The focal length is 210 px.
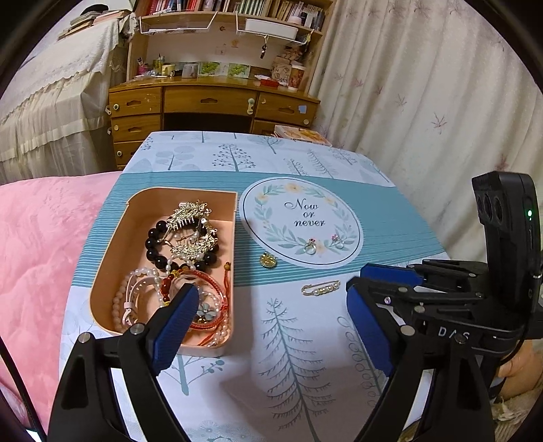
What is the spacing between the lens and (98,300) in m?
0.130

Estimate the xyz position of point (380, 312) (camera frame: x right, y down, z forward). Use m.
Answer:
(0.050, 0.037, 0.081)

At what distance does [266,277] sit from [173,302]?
0.489 ft

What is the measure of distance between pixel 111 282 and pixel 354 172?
537 millimetres

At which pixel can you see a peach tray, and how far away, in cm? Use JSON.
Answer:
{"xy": [109, 258], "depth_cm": 15.5}

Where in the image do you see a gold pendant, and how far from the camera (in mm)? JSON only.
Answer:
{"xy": [269, 261], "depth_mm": 243}

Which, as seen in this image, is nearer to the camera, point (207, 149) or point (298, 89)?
point (207, 149)

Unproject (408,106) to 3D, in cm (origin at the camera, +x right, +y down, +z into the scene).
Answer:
(46.3, -41.7, 49.5)

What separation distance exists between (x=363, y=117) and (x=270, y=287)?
843 mm

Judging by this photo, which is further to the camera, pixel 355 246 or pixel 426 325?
pixel 355 246

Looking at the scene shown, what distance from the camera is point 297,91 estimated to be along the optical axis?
1.061 m

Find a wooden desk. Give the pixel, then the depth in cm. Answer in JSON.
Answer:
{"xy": [210, 102], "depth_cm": 89.7}

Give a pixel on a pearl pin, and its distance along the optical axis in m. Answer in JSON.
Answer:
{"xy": [321, 289], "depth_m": 0.233}

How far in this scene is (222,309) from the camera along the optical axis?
0.184m

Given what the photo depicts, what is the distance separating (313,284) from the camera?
23.7cm

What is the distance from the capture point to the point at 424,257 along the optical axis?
1.055ft

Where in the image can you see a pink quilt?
[37,258]

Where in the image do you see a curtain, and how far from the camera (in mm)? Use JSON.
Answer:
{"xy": [424, 102], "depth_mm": 406}

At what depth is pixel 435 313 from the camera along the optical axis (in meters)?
0.081

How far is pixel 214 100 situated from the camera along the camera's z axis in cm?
89.4

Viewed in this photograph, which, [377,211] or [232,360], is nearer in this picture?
[232,360]

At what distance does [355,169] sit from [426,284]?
1.430 ft

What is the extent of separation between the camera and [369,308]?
0.085 metres
